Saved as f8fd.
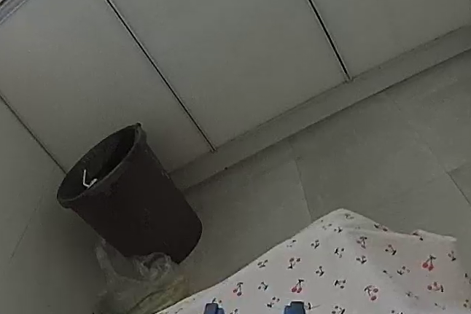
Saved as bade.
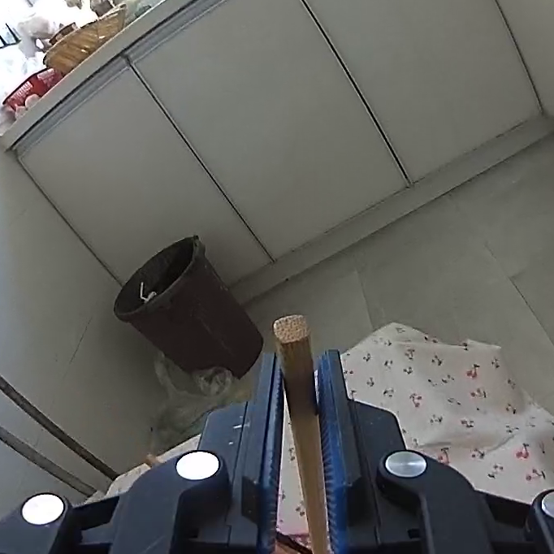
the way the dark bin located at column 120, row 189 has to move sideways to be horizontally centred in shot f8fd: right.
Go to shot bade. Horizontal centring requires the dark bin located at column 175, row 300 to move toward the right.
